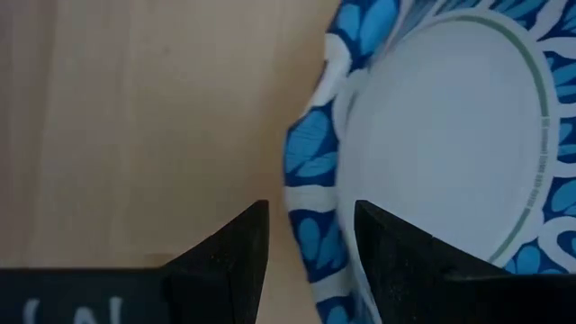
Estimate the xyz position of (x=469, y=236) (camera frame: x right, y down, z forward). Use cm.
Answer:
(9.6, 3.8, 15.5)

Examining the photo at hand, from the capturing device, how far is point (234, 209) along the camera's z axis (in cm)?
11.3

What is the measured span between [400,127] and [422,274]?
82 mm

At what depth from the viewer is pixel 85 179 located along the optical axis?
95 mm

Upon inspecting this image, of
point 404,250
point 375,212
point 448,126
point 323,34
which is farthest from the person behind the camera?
point 448,126

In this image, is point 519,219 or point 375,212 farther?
point 519,219

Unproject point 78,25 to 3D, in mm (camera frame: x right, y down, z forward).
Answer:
(-65, -43, 89)

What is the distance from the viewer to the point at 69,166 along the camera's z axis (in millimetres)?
93

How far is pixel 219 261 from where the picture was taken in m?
0.062

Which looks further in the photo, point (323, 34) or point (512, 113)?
point (512, 113)

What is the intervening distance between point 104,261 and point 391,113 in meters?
0.126

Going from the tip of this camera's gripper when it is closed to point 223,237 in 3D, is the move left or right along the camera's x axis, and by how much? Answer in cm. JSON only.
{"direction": "left", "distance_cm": 2.7}

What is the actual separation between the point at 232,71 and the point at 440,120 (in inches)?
3.90

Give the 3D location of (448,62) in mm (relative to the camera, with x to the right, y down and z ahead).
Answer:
(73, -47, 134)

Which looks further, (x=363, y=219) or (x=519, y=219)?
(x=519, y=219)

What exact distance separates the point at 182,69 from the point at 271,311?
0.103 meters

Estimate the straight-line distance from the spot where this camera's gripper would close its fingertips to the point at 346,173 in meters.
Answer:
0.026

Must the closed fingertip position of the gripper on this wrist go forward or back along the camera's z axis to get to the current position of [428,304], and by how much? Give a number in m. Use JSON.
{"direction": "back", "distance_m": 0.049}

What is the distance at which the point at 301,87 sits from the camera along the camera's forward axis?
11.5cm

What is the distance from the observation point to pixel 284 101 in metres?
0.114

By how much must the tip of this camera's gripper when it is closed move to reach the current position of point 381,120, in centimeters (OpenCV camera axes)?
(3.0, -3.9, 1.8)

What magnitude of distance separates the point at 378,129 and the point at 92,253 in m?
0.119

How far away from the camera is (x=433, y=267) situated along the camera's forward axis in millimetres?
60

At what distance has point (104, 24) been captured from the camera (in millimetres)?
91

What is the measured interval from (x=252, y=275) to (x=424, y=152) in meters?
0.102

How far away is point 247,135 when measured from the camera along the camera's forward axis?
0.363 feet

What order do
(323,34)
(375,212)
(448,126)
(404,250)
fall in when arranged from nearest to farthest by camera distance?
(404,250)
(375,212)
(323,34)
(448,126)
